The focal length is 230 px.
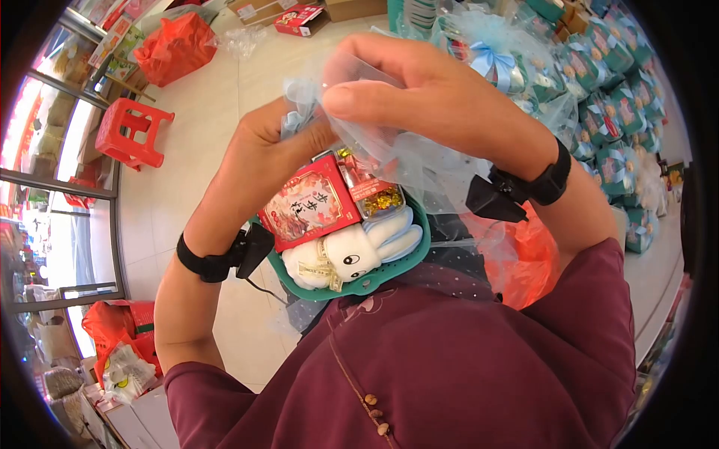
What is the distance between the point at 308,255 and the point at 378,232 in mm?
102

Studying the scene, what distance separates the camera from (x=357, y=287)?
1.062 feet

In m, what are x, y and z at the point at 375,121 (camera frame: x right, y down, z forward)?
(0.016, -0.054, 0.115)

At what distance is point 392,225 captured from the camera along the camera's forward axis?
0.311 meters

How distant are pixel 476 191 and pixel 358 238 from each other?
0.172 metres

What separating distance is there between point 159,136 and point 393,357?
154.9 cm

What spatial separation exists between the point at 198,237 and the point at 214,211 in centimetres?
3.3

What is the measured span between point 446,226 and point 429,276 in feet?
0.330

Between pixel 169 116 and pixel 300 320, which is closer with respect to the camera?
pixel 300 320

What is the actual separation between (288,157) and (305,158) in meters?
0.015

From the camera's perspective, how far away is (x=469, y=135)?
0.106 metres

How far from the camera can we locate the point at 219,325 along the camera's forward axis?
0.374 m

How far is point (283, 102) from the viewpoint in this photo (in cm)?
14.8

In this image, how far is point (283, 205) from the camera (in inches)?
12.50

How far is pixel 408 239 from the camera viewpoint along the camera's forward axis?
0.317 m

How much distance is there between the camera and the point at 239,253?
0.727 feet

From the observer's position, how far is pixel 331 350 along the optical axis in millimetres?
215

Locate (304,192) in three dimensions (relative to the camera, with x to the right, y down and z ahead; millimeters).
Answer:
(-55, -40, 306)

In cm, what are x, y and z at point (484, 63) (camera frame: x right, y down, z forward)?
(29.6, -34.1, 33.5)
